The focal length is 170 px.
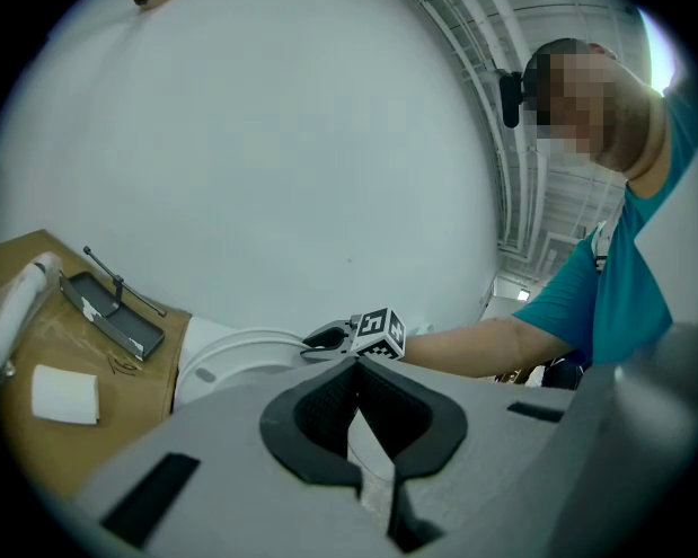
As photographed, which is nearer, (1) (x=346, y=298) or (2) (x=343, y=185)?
(2) (x=343, y=185)

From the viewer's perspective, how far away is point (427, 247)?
920 millimetres

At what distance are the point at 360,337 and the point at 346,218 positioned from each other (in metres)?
0.443

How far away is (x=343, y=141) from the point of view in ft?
1.540

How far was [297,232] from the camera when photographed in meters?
0.507

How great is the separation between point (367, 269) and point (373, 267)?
0.126ft

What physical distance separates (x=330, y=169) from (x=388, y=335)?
20.21 inches

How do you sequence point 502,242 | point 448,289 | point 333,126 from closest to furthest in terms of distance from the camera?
point 333,126
point 448,289
point 502,242

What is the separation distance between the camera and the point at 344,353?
0.975 feet

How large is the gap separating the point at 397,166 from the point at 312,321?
730mm

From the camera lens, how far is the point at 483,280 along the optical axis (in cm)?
196.7

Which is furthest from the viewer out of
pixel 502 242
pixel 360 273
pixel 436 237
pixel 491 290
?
pixel 491 290

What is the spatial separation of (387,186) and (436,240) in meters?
0.522

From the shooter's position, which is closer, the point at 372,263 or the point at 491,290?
the point at 372,263

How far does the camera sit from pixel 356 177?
0.546 m

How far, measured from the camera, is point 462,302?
1.683 meters

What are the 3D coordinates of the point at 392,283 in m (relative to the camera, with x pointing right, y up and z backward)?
(0.222, -0.023, -0.843)

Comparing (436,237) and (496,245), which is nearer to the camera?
(436,237)

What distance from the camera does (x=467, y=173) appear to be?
0.943 m

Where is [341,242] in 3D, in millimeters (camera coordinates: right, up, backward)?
(-29, 130, -603)

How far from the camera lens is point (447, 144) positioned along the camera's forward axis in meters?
0.743

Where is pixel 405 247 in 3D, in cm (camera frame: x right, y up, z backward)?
(27.8, 15.6, -80.5)

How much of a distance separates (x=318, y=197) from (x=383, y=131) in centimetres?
39.5
